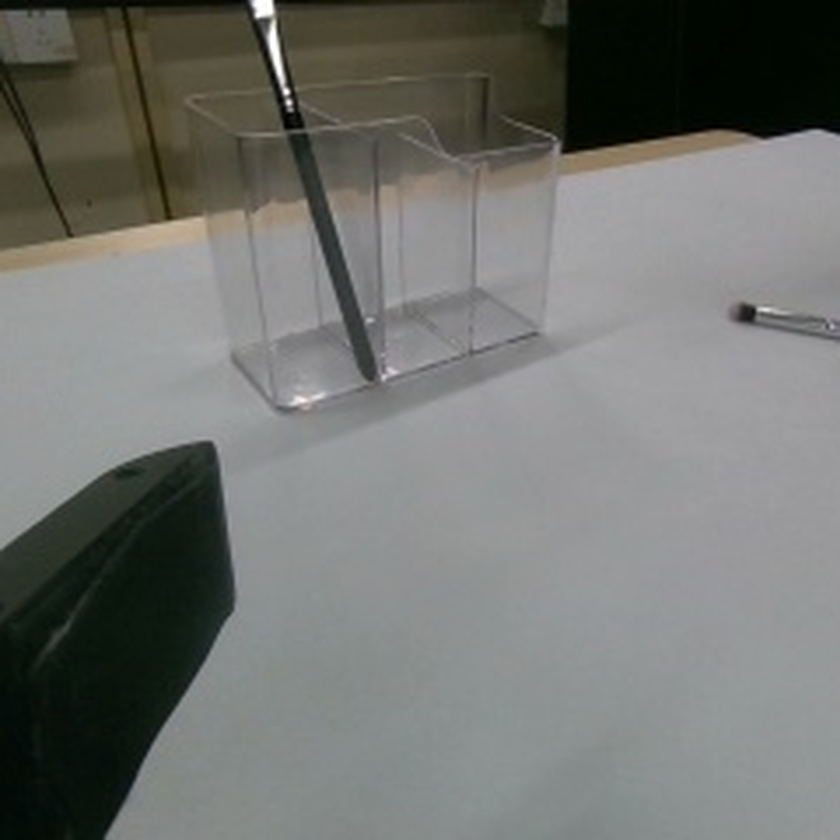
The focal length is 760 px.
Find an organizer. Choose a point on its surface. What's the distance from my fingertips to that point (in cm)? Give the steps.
Where the fingertips would meet: pixel (573, 470), depth ≈ 11.4 cm
Organizer: pixel (439, 169), depth ≈ 26.7 cm
Ahead = object depth - fingertip depth = 26.7 - 11.4 = 15.3 cm
Right of the fingertips ≈ -3.4 cm
Down from the fingertips ≈ -9.5 cm
Distance = √(ahead² + right² + down²) = √(15.3² + (-3.4)² + (-9.5)²) = 18.3 cm
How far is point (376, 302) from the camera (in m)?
0.279
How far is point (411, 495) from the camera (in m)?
0.248
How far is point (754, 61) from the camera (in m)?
1.331
